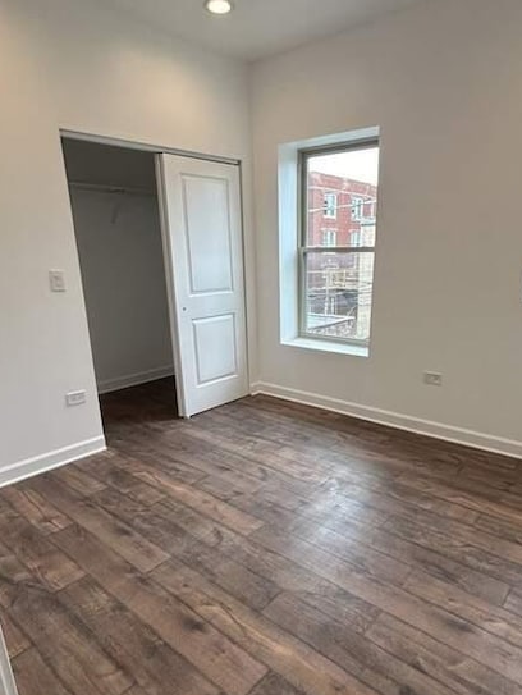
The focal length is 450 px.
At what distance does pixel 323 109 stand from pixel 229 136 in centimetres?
78

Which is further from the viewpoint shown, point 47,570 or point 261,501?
point 261,501

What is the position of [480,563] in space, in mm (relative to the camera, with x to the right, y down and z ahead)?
(1007, 996, 1894)

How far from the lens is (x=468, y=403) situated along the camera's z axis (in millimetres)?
3046

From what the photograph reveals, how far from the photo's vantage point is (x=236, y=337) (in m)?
4.12

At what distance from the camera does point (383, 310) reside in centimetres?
337

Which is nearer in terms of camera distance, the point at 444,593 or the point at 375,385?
the point at 444,593

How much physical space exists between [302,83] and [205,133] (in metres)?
0.82

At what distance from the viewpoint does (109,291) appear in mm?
4705

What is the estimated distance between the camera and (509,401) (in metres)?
2.86

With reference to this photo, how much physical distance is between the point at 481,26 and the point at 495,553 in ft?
9.55

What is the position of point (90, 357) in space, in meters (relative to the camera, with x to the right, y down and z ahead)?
(-1.16, 0.09, 3.14)

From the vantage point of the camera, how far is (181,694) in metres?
1.36

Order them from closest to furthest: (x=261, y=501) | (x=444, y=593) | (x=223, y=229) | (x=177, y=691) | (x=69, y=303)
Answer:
(x=177, y=691) < (x=444, y=593) < (x=261, y=501) < (x=69, y=303) < (x=223, y=229)

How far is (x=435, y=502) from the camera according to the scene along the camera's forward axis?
7.83 ft

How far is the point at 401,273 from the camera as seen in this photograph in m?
3.24

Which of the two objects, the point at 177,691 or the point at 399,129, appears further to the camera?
the point at 399,129

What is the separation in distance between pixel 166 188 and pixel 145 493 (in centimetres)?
216

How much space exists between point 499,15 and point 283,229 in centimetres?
193

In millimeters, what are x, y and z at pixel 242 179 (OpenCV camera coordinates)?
(-141, -1384, 3955)

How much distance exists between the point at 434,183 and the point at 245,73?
1886 millimetres

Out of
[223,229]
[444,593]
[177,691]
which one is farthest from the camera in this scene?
[223,229]

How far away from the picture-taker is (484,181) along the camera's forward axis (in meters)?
2.81
